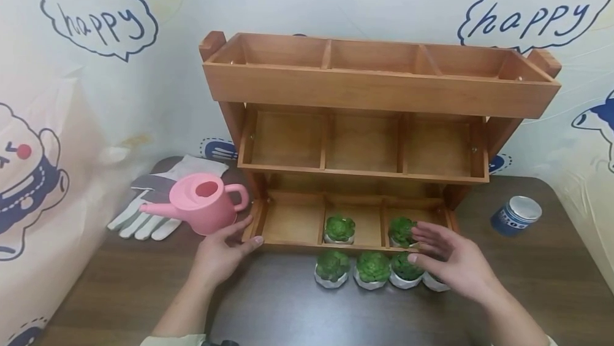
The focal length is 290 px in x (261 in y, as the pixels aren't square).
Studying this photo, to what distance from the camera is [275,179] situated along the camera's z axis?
2.406 ft

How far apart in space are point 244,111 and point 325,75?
7.99 inches

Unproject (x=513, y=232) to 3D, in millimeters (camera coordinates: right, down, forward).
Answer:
(448, 145, 586)

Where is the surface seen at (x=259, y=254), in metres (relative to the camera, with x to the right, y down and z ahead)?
(-0.093, 0.179, 0.591)

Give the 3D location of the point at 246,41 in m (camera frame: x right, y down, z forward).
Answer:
(-0.086, -0.209, 0.419)

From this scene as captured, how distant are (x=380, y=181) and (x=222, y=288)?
0.425 meters

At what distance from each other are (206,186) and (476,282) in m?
0.483

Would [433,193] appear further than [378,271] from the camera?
Yes

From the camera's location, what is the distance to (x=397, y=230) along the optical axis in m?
0.555

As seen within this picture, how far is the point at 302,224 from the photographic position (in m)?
0.629

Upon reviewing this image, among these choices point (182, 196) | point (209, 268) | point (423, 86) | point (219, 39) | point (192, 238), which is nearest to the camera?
point (423, 86)

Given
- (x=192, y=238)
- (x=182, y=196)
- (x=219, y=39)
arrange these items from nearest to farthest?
1. (x=219, y=39)
2. (x=182, y=196)
3. (x=192, y=238)

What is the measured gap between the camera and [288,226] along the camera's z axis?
63.4 centimetres

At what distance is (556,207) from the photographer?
64.6 cm

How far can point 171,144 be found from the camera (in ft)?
2.436

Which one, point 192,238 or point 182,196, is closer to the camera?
point 182,196

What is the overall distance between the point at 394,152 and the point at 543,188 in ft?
1.666

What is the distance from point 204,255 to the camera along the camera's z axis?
49.7 centimetres

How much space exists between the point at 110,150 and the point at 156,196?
0.470 feet

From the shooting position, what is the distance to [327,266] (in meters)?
0.516

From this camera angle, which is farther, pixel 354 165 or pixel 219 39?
pixel 354 165

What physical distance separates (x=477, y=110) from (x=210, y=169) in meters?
0.620

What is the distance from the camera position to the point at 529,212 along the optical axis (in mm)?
532
